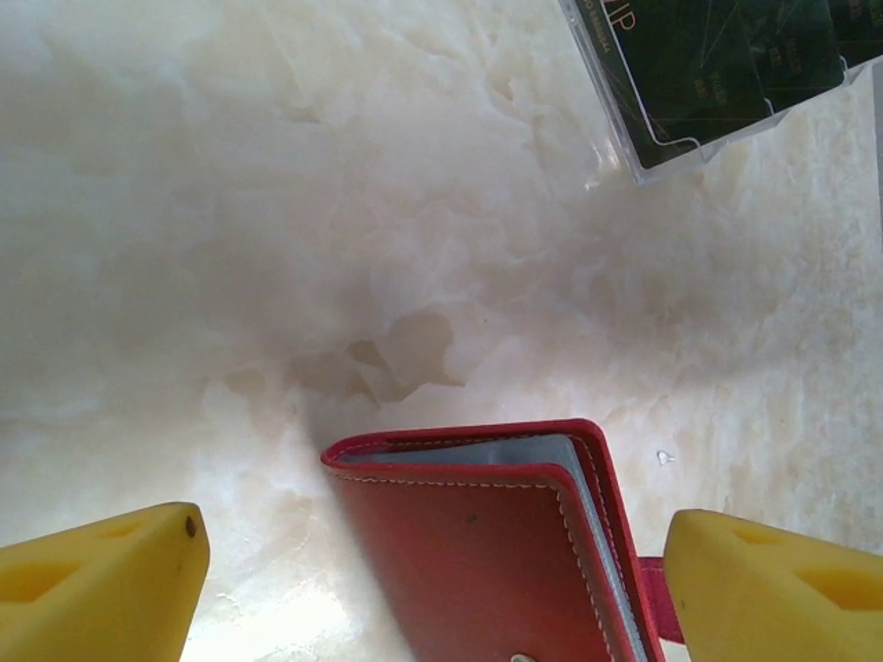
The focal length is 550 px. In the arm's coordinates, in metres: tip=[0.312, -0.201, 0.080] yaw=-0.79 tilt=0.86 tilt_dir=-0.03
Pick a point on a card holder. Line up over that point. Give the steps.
Card holder: pixel (483, 553)
Spot straight below the gripper: (276, 480)
Gap right in the picture ≈ 0.023 m
Gap up in the picture ≈ -0.010 m
Picture right, in the arm's axes = (cos(yaw), sin(yaw)) = (cos(-0.79), sin(-0.79)) = (0.704, -0.710)
Picture up, in the arm's axes = (-sin(yaw), cos(yaw)) = (0.710, 0.704)
Move = gap right × picture right + gap up × picture up = 0.023 × (0.704, -0.710) + (-0.010) × (0.710, 0.704) = (0.009, -0.023) m
New position = tip + move = (0.312, -0.201) + (0.009, -0.023) = (0.321, -0.224) m
Length of the move = √(0.009² + (-0.023)²) = 0.025 m
Lined up before moving (within 0.02 m)? 0.025 ≥ 0.02, so no
